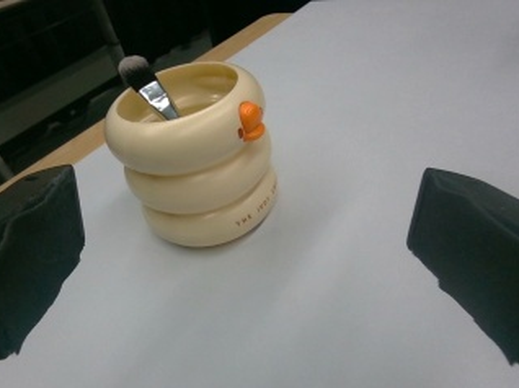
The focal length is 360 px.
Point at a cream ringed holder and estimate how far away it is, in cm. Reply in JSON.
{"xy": [196, 163], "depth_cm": 19.7}
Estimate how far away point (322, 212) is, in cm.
25.0
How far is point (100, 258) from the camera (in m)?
0.265
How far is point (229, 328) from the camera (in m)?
0.199
